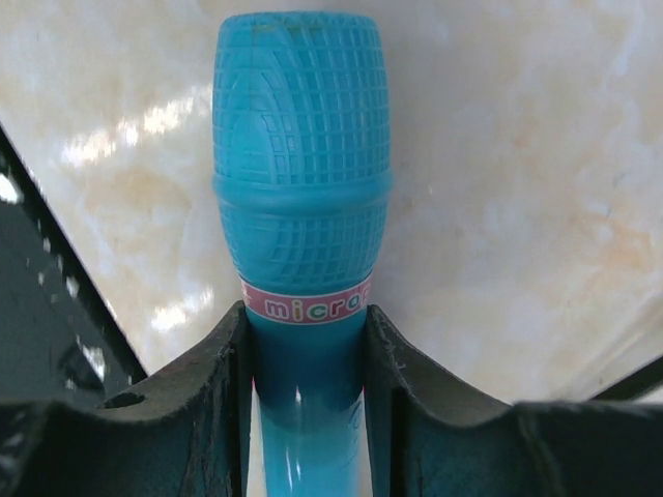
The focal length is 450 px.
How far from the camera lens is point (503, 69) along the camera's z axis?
5.41 inches

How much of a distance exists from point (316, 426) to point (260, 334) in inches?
1.23

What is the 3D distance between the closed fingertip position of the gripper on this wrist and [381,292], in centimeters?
2.6

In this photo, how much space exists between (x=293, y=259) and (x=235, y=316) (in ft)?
0.106

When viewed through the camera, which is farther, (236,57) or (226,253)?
(226,253)

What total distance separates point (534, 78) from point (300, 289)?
0.099 meters

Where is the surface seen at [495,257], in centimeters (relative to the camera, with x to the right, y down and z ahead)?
(5.8, 0.3, 15.8)

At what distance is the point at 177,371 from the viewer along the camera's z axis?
89mm

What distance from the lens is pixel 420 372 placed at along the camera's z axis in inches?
3.51

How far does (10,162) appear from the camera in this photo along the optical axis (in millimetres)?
130

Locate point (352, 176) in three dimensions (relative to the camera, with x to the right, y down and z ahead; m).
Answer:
(0.004, -0.015, 0.096)

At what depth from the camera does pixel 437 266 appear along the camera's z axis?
0.157 meters

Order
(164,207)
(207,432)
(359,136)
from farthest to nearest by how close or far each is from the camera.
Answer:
(164,207) → (359,136) → (207,432)

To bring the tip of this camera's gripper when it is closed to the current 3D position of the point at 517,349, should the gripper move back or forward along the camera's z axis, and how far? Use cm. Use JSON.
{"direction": "forward", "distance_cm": 2.3}

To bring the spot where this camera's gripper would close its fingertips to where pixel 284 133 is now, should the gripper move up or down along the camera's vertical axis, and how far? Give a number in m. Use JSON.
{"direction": "up", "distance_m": 0.045}

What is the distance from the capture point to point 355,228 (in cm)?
10.3

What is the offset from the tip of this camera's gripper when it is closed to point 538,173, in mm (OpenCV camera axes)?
(75, -46, 1)

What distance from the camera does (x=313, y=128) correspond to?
91mm

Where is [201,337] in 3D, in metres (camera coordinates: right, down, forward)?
(-0.046, 0.031, 0.155)

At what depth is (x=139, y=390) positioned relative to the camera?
3.09 inches

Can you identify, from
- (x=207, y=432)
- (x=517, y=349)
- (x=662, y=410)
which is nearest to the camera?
(x=662, y=410)

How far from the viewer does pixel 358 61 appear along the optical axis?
3.65 inches

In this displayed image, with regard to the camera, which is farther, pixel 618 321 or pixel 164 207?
pixel 618 321

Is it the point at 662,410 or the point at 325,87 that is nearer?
the point at 662,410

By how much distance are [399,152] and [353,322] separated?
57 mm

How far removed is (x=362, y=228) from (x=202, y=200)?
0.061m

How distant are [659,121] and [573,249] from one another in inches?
1.93
